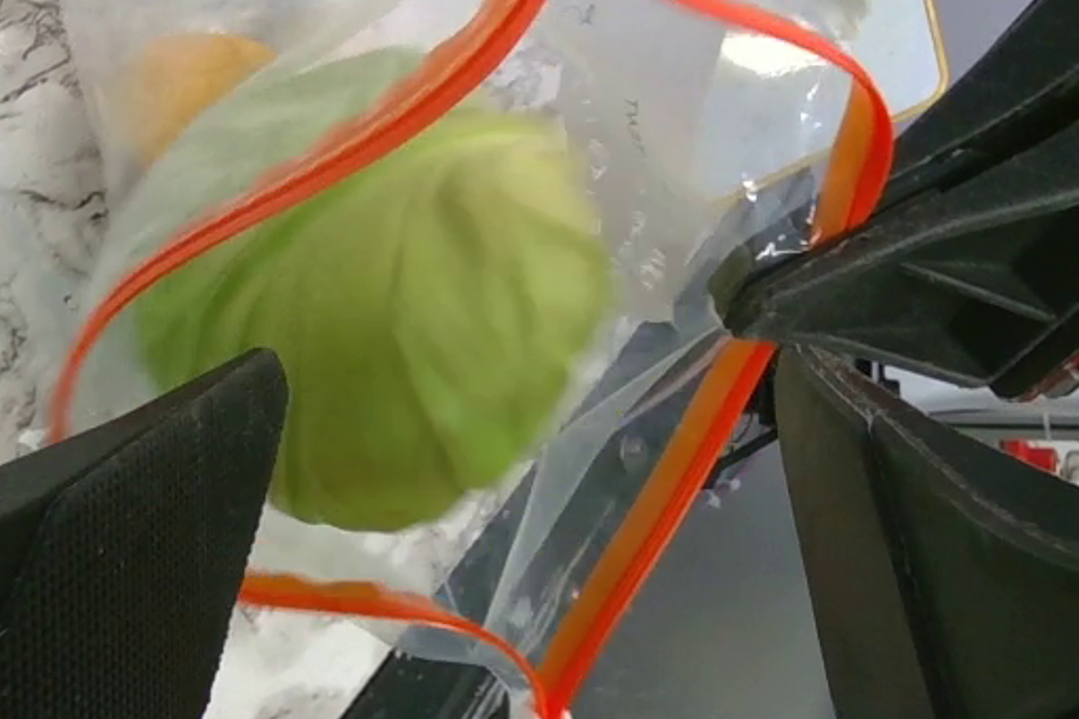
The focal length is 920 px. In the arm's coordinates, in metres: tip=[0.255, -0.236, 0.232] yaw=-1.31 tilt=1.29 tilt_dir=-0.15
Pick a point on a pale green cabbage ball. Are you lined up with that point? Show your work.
Pale green cabbage ball: pixel (388, 315)
Going straight down, the gripper lands at: (362, 374)
Error right in the image ≈ 0.002 m
Error up in the image ≈ 0.012 m
Image right, in the arm's axes = (cos(yaw), sin(yaw)) = (cos(-1.31), sin(-1.31)) = (0.258, -0.966)
Image up, in the arm's axes = (-sin(yaw), cos(yaw)) = (0.966, 0.258)
Move = error right × image right + error up × image up = 0.002 × (0.258, -0.966) + 0.012 × (0.966, 0.258) = (0.012, 0.001) m
Target = tip + move = (0.255, -0.236) + (0.012, 0.001) = (0.267, -0.235) m
Length of the move = √(0.012² + 0.001²) = 0.012 m
Lined up (within 0.02 m)? 0.012 < 0.02, so yes
